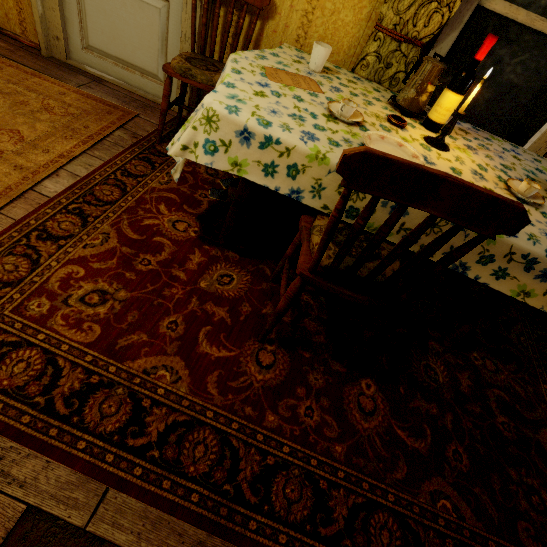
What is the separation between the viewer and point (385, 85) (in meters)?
2.13

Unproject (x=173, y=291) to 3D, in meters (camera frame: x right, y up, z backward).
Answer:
(-0.53, -0.09, -1.67)

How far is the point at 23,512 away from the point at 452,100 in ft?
8.24

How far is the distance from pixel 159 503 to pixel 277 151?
1.39m

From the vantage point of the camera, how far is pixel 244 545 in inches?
44.8

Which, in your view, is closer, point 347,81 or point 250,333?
point 250,333

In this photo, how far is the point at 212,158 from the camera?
4.47 feet

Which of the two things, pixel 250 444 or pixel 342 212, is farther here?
pixel 250 444

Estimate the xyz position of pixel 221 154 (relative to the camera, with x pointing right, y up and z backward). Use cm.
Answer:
(-23, 52, -137)

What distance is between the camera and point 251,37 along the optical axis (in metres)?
2.16

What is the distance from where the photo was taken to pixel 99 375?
4.32ft

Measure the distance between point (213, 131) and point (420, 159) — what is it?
3.01 ft

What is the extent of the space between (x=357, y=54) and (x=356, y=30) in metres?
0.14

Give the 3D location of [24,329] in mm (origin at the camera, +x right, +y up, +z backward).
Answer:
(-1058, -236, -1332)

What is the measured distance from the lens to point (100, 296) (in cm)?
153

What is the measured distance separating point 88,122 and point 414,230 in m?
2.48

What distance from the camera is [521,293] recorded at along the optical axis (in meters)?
1.45

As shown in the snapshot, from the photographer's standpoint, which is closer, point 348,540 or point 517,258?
point 348,540

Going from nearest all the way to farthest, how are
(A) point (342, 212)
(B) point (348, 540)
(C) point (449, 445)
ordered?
(A) point (342, 212) → (B) point (348, 540) → (C) point (449, 445)

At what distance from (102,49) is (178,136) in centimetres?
211

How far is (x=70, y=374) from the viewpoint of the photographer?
128cm

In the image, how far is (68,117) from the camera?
90.6 inches

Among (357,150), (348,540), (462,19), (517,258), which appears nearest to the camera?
(357,150)
